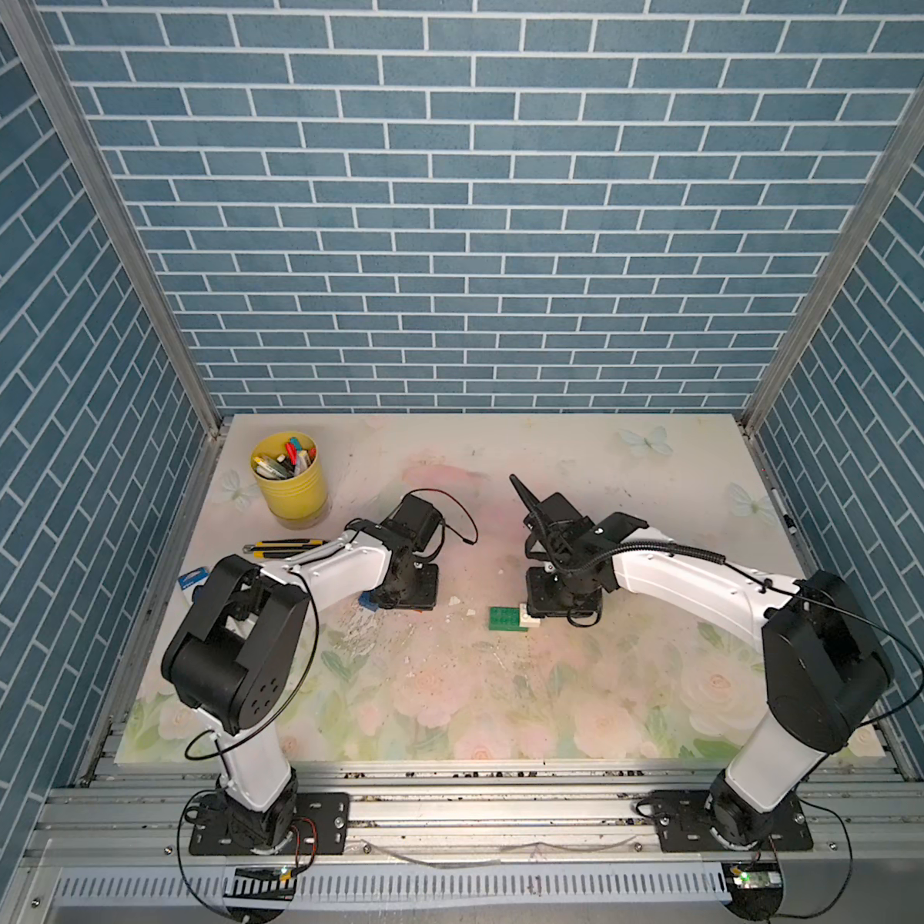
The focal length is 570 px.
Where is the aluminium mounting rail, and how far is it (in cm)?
(428, 841), 74.5 cm
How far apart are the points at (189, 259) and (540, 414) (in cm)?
74.1
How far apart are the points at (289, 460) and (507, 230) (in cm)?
54.4
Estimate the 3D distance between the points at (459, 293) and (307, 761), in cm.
80.0
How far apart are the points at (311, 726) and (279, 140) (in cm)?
86.4
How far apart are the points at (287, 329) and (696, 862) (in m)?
1.06
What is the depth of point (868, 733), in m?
0.83
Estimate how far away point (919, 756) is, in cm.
83.3
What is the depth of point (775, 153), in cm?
85.3
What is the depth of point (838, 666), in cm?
46.9
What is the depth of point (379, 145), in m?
0.84
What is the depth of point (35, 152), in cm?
75.5
